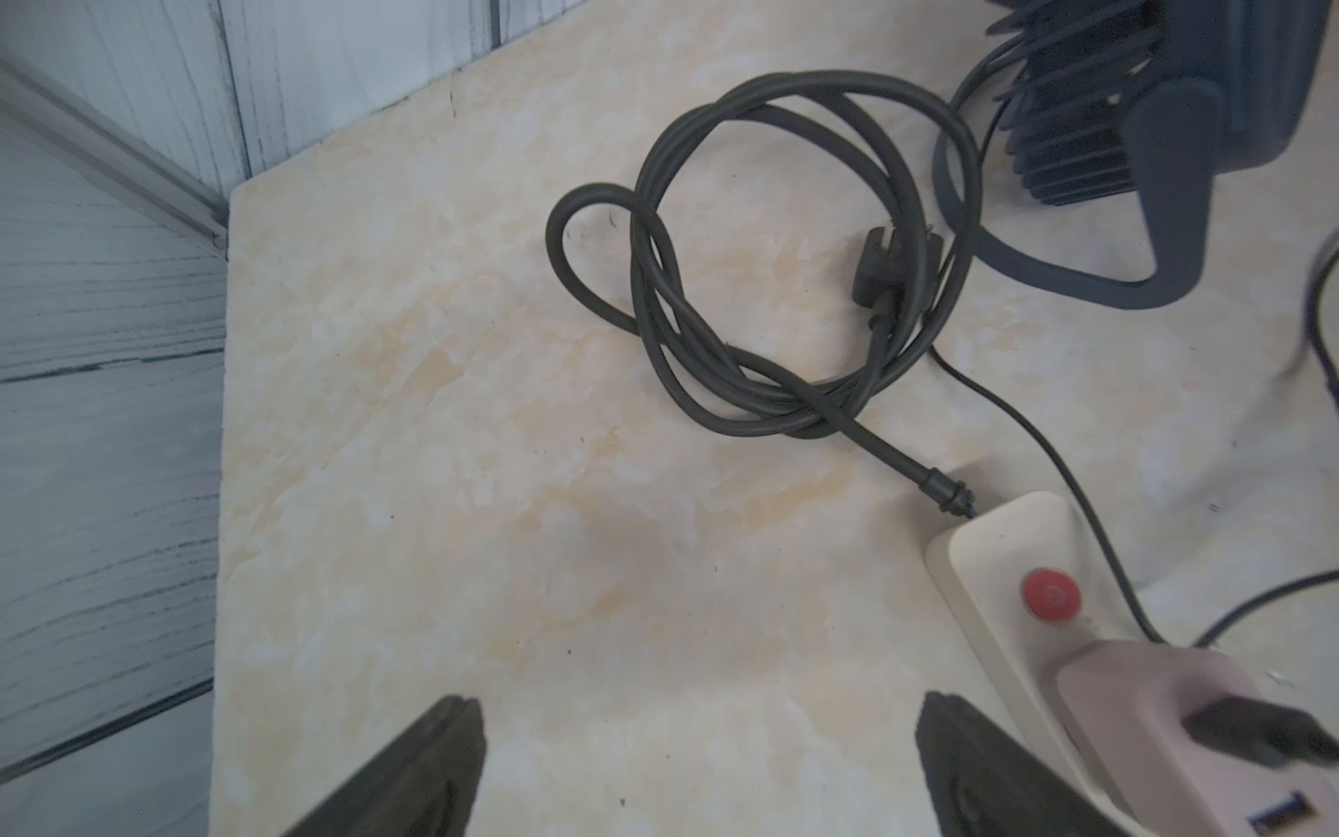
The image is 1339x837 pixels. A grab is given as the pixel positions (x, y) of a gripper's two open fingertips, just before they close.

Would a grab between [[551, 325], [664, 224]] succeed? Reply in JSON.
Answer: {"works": false, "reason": "off_balance"}

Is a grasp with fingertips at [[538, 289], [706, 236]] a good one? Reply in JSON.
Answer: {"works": true}

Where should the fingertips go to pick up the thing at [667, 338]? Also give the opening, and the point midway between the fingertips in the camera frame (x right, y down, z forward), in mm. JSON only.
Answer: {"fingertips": [[640, 395], [801, 339]], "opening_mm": 73, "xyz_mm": [16, -29, 203]}

